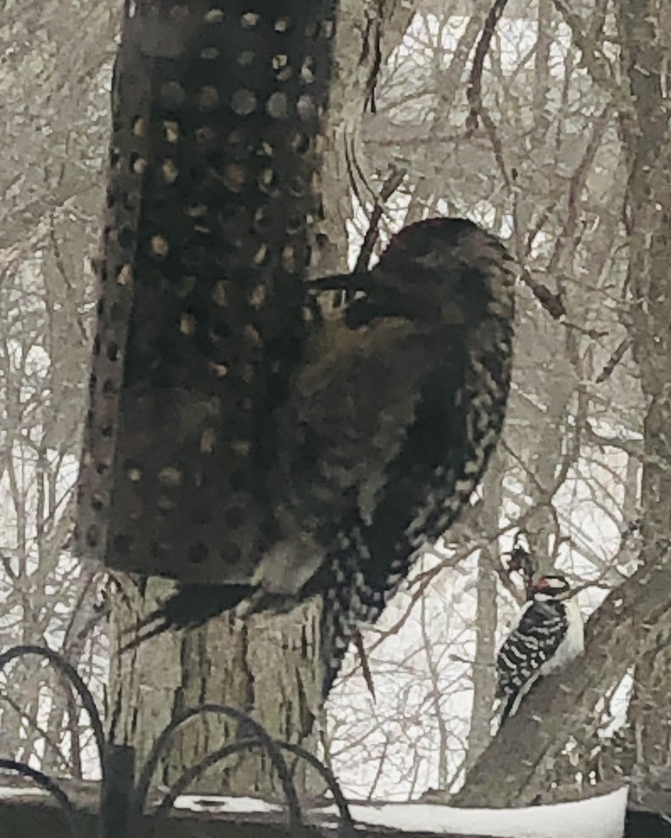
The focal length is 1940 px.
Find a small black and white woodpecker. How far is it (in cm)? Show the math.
Location: (538, 640)
Opposite edges: (502, 722), (569, 585)
Apparent span = sqrt((569 - 502)^2 + (722 - 585)^2) = 153 px
Real span: about 14.1 cm
Depth = focal length * real span / apparent span = 1940 * 14.1 / 153 = 178.8 cm
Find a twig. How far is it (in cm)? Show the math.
Location: (377, 218)
Opposite edges: (356, 272), (397, 169)
Apparent span = sqrt((397 - 356)^2 + (272 - 169)^2) = 111 px
Real span: about 10.2 cm
Depth = focal length * real span / apparent span = 1940 * 10.2 / 111 = 178.3 cm
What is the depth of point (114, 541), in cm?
179.7
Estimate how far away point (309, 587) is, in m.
1.791
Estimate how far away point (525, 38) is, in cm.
178.1
